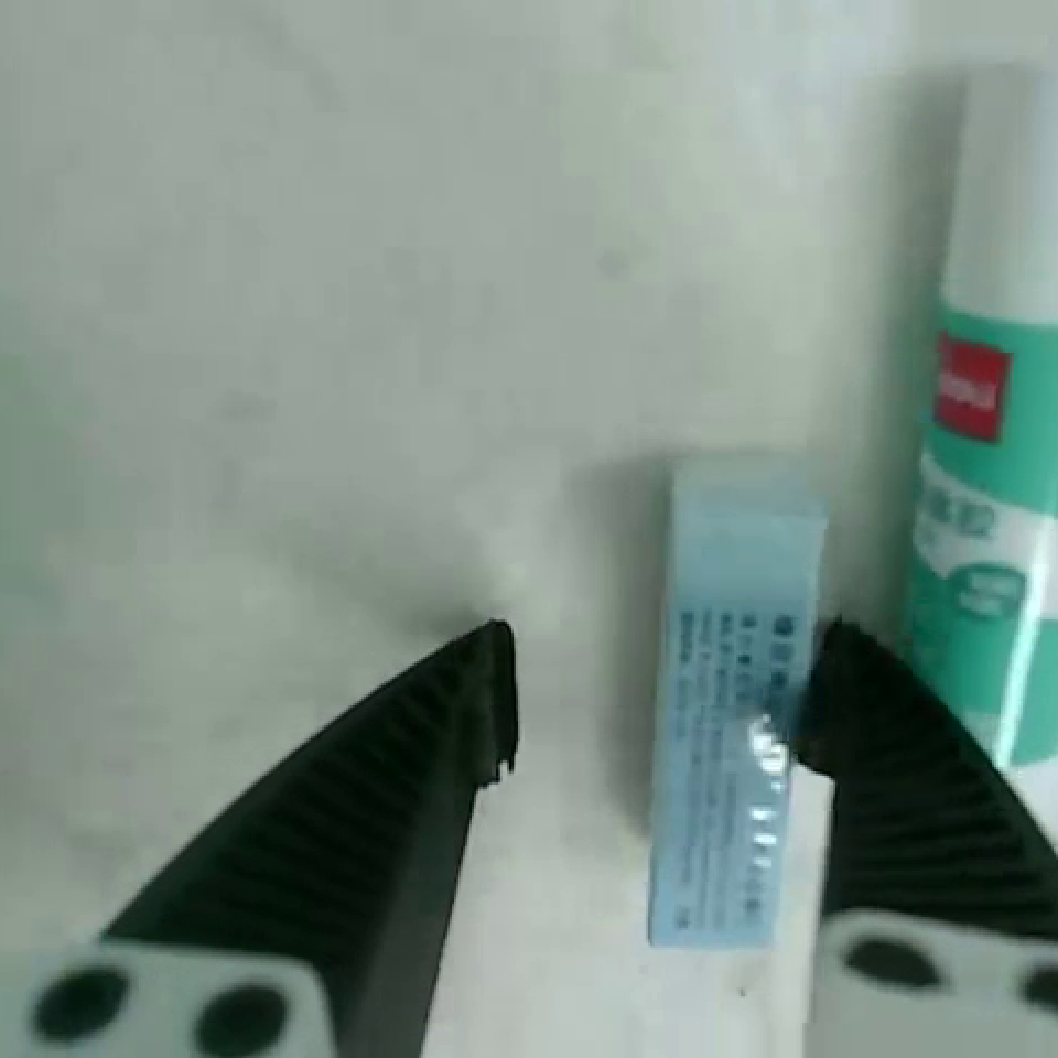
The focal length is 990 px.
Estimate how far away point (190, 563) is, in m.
0.158
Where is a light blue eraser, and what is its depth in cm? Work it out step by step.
Position in the image: (737, 706)
Endpoints: (658, 697), (797, 707)
Apparent size = sqrt((797 - 658)^2 + (707 - 697)^2) = 139 px
True size: about 1.9 cm
Depth = focal length * true size / apparent size = 990 * 1.9 / 139 = 13.5 cm
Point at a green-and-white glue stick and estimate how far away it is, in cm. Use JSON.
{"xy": [1034, 441], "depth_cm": 12.1}
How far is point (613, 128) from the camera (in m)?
0.132
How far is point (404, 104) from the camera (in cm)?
13.0
